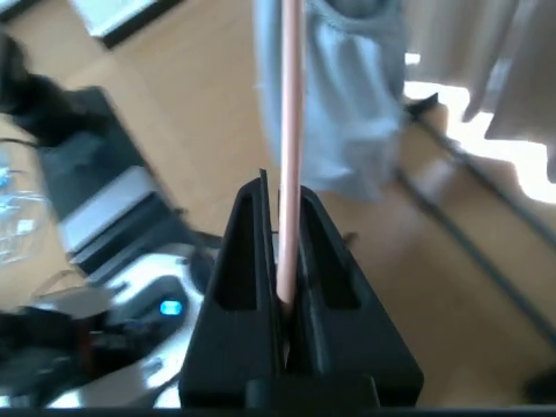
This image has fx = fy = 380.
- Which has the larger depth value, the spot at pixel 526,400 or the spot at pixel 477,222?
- the spot at pixel 477,222
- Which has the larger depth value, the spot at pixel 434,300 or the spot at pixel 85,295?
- the spot at pixel 434,300
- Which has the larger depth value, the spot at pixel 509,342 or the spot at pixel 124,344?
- the spot at pixel 509,342
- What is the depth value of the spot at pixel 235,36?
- 152 cm
